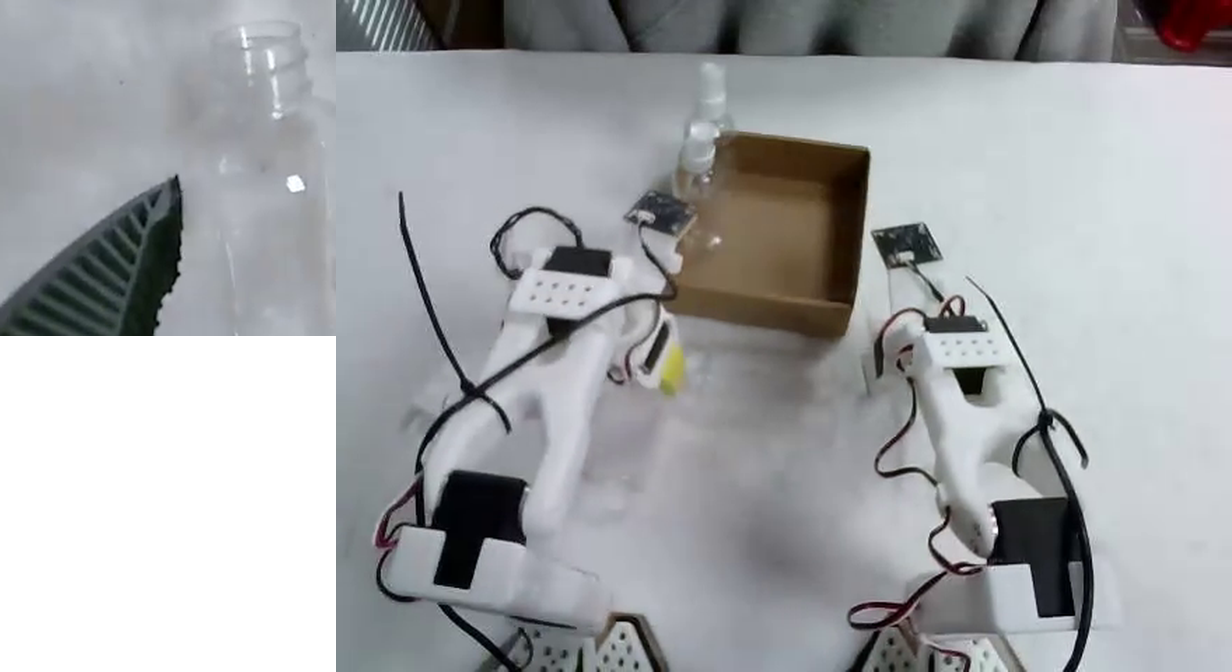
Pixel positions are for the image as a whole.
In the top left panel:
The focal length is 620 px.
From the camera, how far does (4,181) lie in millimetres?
164

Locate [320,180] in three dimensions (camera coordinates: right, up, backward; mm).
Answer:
(38, -3, -156)

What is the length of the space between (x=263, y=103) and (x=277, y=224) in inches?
1.33

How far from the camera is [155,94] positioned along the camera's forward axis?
0.15 meters

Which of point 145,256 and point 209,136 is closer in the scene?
point 145,256

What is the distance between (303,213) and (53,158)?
0.213 feet

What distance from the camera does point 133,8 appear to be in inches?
5.57

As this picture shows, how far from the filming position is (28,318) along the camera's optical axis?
97 mm

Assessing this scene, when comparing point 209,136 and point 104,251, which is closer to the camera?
point 104,251

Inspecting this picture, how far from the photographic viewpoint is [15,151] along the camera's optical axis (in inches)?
6.29

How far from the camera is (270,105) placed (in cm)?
14.8

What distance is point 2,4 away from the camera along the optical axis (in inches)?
5.67

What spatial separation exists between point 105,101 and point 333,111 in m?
0.06

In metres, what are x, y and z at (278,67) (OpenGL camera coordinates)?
(0.026, 0.024, -0.144)

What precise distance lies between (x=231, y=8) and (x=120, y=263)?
64 mm

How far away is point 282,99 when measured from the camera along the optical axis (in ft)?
0.48
